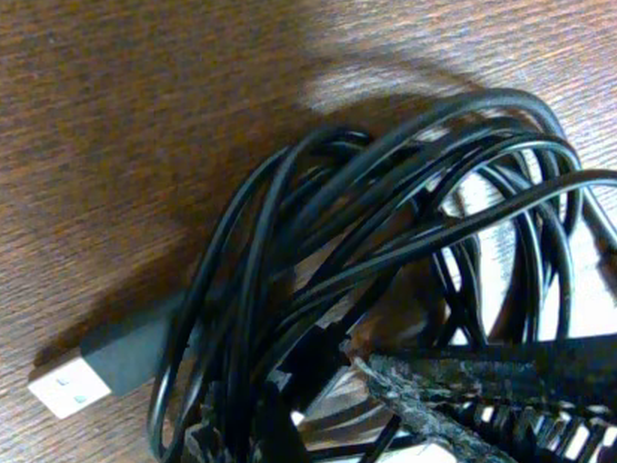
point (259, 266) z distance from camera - 9 cm.
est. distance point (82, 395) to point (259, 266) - 5 cm.
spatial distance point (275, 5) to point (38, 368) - 9 cm.
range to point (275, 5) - 10 cm.
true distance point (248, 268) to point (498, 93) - 8 cm.
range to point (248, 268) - 9 cm.
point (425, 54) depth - 12 cm.
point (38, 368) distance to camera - 9 cm.
